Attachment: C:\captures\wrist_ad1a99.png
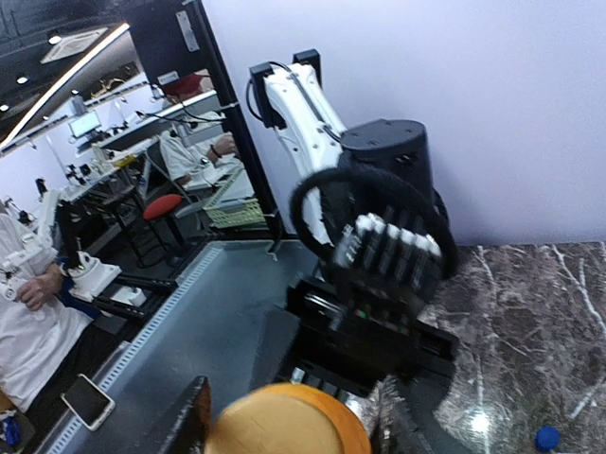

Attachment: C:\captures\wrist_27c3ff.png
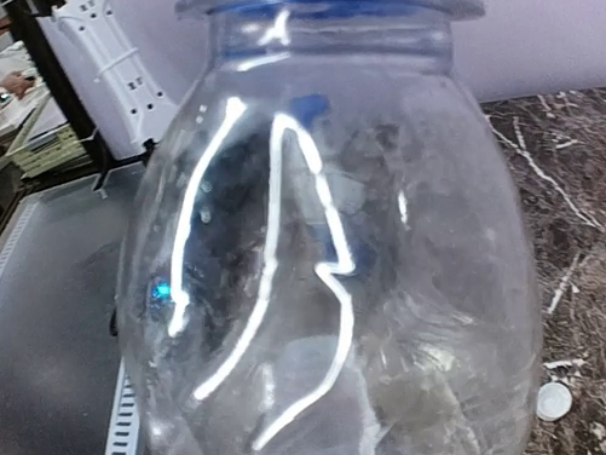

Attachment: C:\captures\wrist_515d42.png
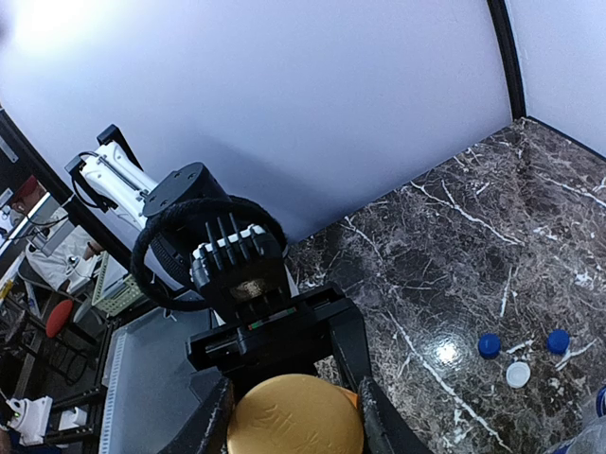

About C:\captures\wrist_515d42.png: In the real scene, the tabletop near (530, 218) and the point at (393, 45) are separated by 16 inches, point to point.
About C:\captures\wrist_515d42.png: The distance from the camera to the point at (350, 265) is 23 inches.
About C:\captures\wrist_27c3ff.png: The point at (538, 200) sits 17 inches from the camera.
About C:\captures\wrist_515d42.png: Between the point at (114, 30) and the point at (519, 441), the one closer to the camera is the point at (519, 441).
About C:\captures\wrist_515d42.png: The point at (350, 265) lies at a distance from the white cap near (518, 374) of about 14 inches.
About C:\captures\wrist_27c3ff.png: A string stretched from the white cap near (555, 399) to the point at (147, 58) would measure 27 inches.
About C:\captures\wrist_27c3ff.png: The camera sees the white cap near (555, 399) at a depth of 11 inches.
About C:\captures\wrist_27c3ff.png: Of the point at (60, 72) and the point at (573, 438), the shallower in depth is the point at (573, 438).
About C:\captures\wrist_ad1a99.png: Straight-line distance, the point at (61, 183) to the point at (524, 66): 137 inches.
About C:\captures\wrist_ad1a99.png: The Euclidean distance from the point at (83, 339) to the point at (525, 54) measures 47 inches.
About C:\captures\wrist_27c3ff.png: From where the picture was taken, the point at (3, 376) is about 17 inches away.
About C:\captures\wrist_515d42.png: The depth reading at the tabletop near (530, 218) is 18 inches.
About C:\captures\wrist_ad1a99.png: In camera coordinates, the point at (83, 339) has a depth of 29 inches.
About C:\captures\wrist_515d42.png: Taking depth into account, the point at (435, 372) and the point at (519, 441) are 6 inches apart.
